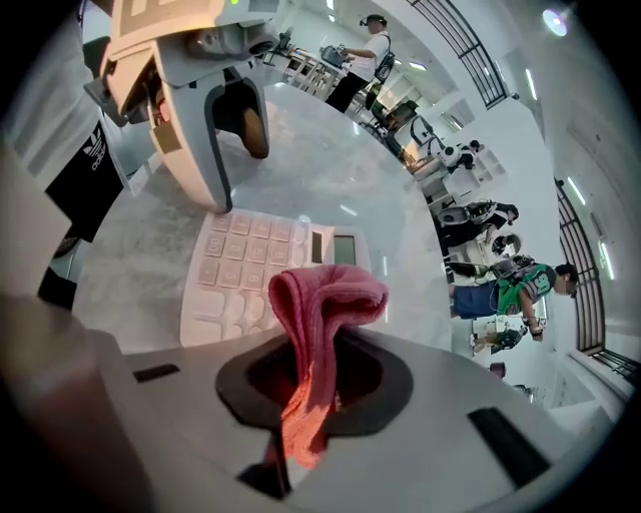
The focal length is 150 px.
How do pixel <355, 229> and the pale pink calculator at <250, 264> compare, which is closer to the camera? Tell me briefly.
The nearer one is the pale pink calculator at <250, 264>.
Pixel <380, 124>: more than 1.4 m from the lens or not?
Yep
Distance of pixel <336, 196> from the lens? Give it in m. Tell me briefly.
Its depth is about 0.219 m.
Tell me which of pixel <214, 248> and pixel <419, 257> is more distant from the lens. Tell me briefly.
Pixel <419, 257> is further.
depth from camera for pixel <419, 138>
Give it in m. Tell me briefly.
Close to 2.534 m.
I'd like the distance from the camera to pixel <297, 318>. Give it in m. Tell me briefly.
Approximately 0.075 m.
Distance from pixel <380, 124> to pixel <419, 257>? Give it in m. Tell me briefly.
approx 3.476 m
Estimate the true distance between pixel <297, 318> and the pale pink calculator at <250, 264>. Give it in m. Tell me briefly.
My estimate is 0.061 m.
